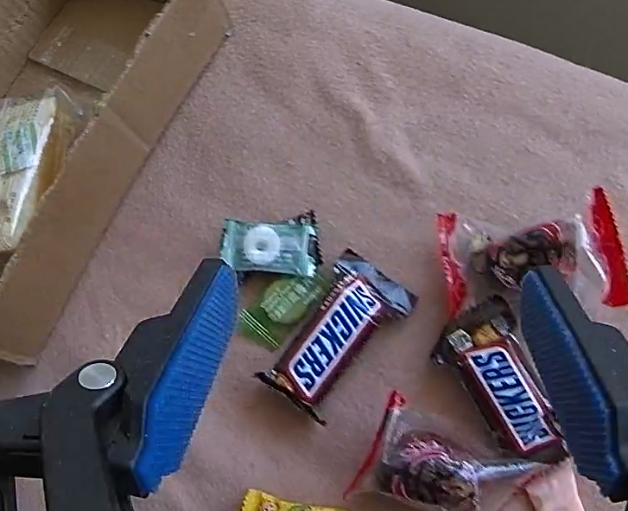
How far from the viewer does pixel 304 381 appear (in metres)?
0.228

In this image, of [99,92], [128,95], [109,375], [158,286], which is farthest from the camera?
[99,92]

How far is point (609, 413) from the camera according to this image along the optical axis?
0.230 feet

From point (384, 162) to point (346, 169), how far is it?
0.78 inches

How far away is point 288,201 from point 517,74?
0.140 m

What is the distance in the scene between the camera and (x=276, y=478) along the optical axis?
23.7 centimetres

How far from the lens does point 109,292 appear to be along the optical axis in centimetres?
28.1

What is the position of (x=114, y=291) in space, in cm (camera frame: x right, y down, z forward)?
(-11.0, 2.4, 28.0)

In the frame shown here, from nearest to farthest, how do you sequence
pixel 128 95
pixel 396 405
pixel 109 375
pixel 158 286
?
pixel 109 375 → pixel 396 405 → pixel 128 95 → pixel 158 286

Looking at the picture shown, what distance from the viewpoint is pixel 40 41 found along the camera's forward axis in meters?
0.342

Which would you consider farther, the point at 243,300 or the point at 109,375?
the point at 243,300

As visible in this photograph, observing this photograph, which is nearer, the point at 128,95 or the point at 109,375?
the point at 109,375

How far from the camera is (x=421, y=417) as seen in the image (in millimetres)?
231

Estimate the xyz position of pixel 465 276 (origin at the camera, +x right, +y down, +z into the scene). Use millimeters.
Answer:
(67, 11, 233)

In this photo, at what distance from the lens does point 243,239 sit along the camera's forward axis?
10.17 inches

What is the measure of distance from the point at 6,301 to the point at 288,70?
7.86 inches

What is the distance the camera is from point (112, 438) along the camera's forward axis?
0.241ft

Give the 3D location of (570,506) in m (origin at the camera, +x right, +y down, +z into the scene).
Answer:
(0.108, 0.119, 0.201)

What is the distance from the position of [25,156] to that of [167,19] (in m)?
0.117

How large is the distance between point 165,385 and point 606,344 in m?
0.075

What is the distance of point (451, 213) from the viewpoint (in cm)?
23.9

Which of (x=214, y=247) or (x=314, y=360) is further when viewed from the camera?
(x=214, y=247)

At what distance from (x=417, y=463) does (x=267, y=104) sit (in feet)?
0.661
